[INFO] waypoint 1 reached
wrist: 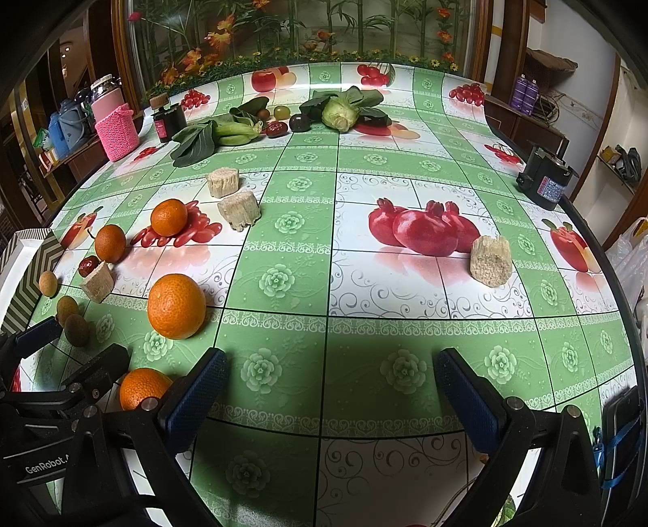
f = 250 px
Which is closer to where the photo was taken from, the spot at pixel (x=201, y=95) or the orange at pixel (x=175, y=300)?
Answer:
orange at pixel (x=175, y=300)
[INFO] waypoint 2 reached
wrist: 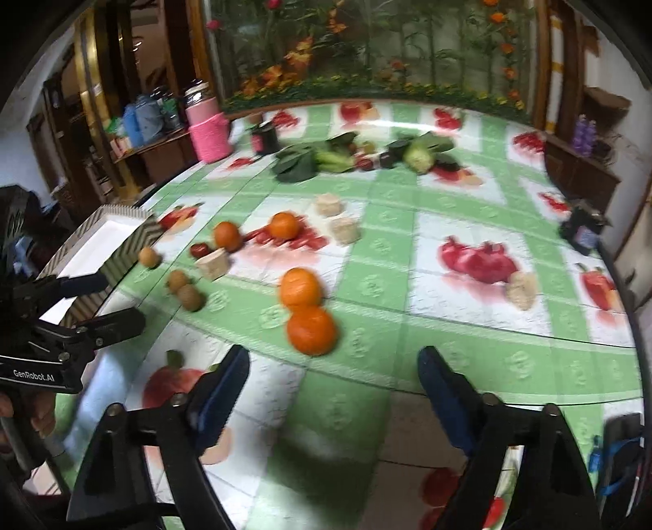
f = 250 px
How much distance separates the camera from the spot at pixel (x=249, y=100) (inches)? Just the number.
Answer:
42.8
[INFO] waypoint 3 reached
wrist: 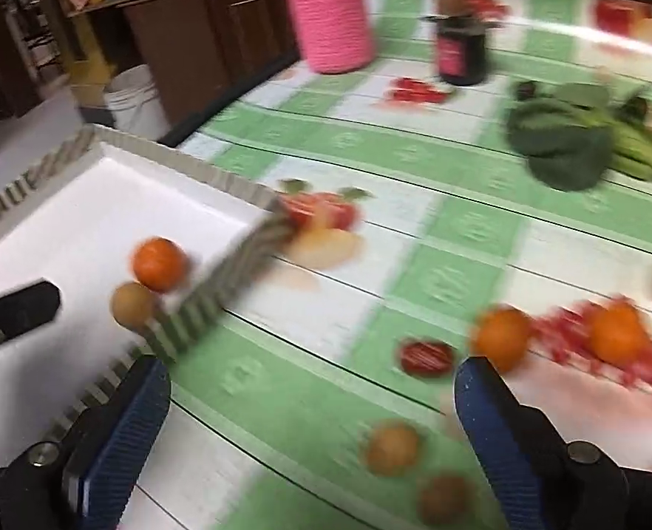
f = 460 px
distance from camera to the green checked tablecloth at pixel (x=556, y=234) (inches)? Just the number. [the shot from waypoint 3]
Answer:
10.0
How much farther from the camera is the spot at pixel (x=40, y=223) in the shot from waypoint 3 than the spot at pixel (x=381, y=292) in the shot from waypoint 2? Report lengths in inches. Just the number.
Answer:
5.1
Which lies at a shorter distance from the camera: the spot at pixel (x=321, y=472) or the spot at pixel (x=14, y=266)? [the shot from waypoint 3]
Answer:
spot at pixel (x=321, y=472)
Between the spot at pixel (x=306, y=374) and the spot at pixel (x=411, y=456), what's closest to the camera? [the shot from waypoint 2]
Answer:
spot at pixel (x=411, y=456)
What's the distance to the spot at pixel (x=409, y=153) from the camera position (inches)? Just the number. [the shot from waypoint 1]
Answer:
9.6
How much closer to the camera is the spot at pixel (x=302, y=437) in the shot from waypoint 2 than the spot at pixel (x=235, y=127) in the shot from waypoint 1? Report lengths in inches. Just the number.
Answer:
4.6
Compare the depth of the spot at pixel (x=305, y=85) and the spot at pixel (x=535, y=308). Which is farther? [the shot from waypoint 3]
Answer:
spot at pixel (x=305, y=85)
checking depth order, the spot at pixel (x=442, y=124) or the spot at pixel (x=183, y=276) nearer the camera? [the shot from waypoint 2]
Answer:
spot at pixel (x=183, y=276)
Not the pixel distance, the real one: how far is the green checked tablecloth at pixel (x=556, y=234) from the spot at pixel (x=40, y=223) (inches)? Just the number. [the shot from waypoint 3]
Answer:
15.3
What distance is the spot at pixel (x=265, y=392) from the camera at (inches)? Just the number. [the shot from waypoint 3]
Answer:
8.5
